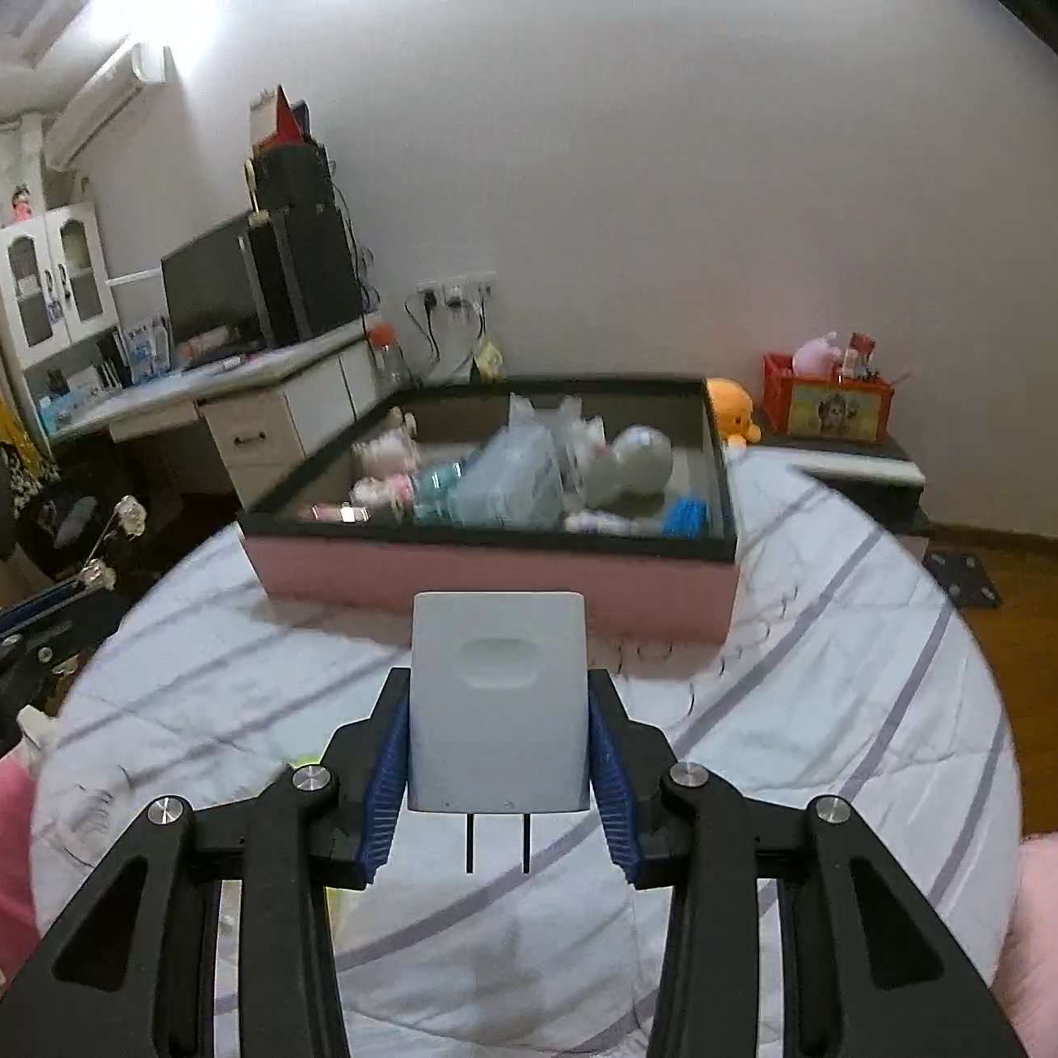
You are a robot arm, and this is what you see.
Does the white plug-in charger surpass 2 centimetres in width? Yes.
Measure the red crate at (832, 409) to the pink storage box at (643, 585), straight line. About 111.5 centimetres apart.
Tell me: the red crate or the white plug-in charger, which is nearer the camera? It's the white plug-in charger.
How far is the pink storage box from me, looking through this camera? Close to 21.3 centimetres.
